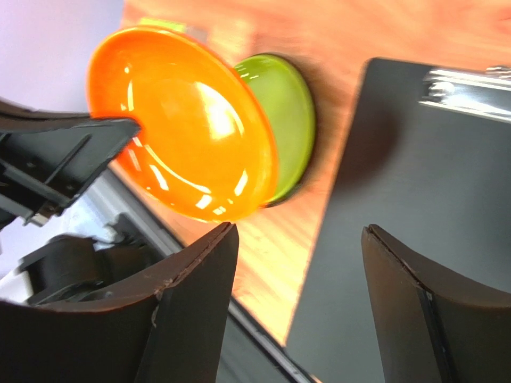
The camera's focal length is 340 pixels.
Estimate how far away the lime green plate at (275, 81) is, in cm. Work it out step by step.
True span ≈ 13.1 cm
Opposite edges: (266, 54), (297, 184)
Span in pixels = √((297 − 266)² + (184 − 54)²) = 134 px
Distance = focal length × true span ÷ span in pixels = 340 × 13.1 ÷ 134 = 33.2 cm
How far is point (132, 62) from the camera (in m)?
0.250
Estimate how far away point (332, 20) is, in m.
0.319
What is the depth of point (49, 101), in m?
0.608
